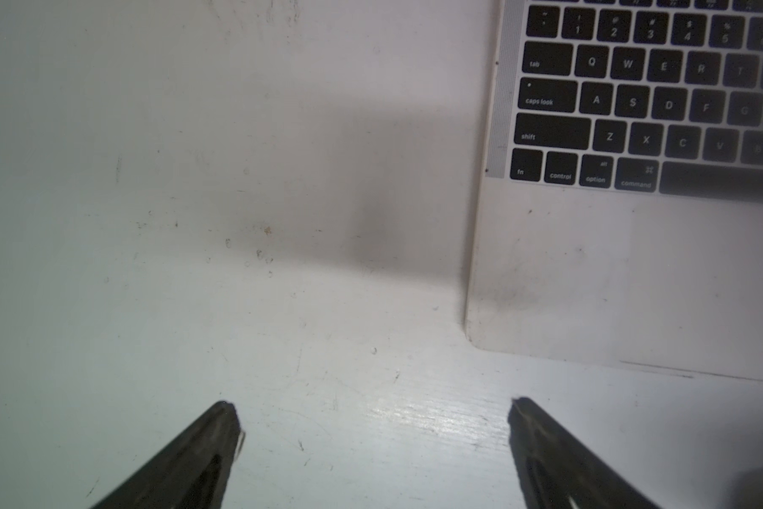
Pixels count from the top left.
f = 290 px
The laptop is at a depth of 6.2 in.
In the wrist view, the vertical jog that puts the tool tip in line with the laptop is 0.6 in up.
For alignment with the laptop, the direction of travel is right.
